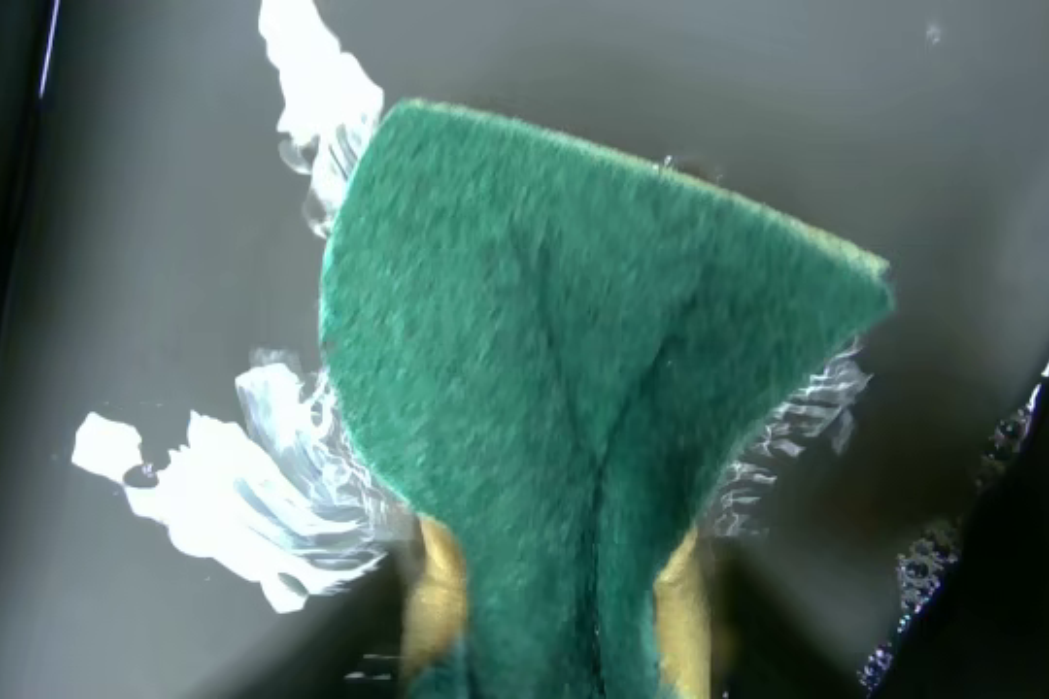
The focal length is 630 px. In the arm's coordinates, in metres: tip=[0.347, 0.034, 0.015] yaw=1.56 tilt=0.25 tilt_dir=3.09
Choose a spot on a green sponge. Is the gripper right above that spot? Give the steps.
Green sponge: pixel (583, 311)
Spot straight below the gripper: (553, 573)
Offset right in the image: about 0.004 m
Offset up in the image: about 0.041 m
Image right, in the arm's axes = (cos(yaw), sin(yaw)) = (cos(1.56), sin(1.56)) = (0.011, 1.000)
Image up, in the arm's axes = (-sin(yaw), cos(yaw)) = (-1.000, 0.011)
Move = offset right * image right + offset up * image up = 0.004 * (0.011, 1.000) + 0.041 * (-1.000, 0.011) = (-0.041, 0.004) m
New position = tip + move = (0.347, 0.034) + (-0.041, 0.004) = (0.306, 0.038) m
Length of the move = sqrt((-0.041)^2 + 0.004^2) = 0.041 m
Lined up (within 0.02 m)? 0.041 >= 0.02, so no
